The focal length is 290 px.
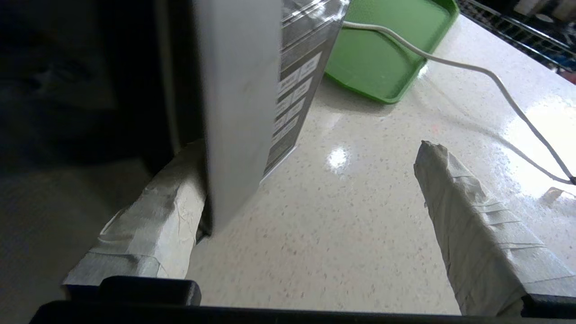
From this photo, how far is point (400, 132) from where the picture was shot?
354 mm

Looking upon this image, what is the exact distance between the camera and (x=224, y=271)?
0.231 meters

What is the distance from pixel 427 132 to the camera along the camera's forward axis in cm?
36.6

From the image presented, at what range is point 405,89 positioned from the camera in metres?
0.379

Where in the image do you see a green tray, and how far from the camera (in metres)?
(387, 49), 0.433 metres

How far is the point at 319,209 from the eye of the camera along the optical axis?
277 millimetres

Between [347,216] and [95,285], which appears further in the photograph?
[347,216]

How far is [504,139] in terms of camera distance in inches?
15.51

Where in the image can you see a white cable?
(496,80)

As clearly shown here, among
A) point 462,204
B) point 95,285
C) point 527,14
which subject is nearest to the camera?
point 95,285

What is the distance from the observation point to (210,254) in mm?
235

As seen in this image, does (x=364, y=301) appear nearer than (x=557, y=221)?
Yes

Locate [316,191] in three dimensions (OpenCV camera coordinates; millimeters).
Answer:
(27, 29, 285)

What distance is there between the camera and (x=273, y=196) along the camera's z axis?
0.896 ft

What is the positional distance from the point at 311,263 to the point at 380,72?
286 millimetres

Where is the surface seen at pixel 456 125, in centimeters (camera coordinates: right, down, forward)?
(22.7, -5.0, 38.5)

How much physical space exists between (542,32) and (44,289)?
3.635 feet

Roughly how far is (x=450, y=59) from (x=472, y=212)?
1.529ft

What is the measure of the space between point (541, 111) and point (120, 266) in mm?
587
